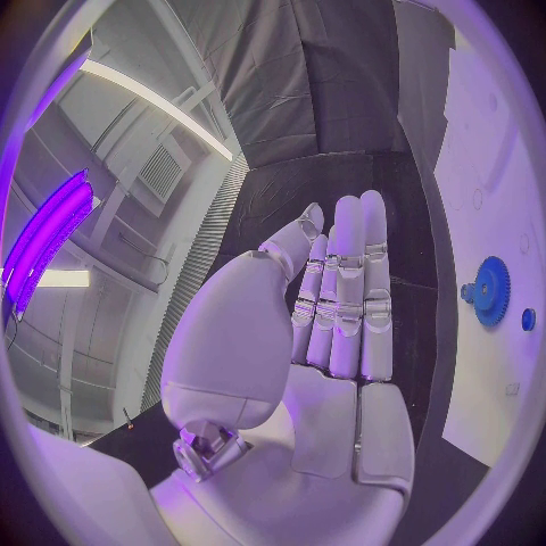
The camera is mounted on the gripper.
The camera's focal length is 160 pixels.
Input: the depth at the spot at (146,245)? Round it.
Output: 1.6 metres.
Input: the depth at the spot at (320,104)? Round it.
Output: 0.9 metres.
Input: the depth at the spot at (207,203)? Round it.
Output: 1.6 metres.
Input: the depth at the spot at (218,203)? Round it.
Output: 1.5 metres.
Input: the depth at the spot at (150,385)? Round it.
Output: 1.1 metres.
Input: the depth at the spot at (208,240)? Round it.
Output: 1.4 metres.
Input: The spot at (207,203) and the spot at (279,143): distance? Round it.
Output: 1.0 metres.
